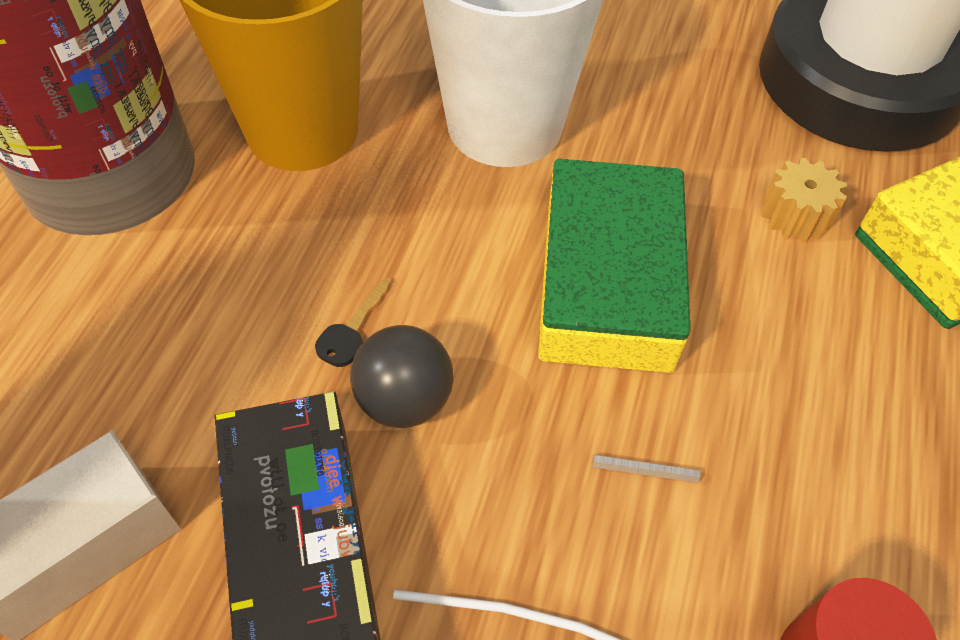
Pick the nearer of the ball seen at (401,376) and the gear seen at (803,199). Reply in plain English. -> The ball is nearer the lens.
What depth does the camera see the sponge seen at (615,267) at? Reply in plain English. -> It's roughly 38.3 cm from the lens.
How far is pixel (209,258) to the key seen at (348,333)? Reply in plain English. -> Close to 8.4 cm.
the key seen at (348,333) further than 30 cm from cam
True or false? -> True.
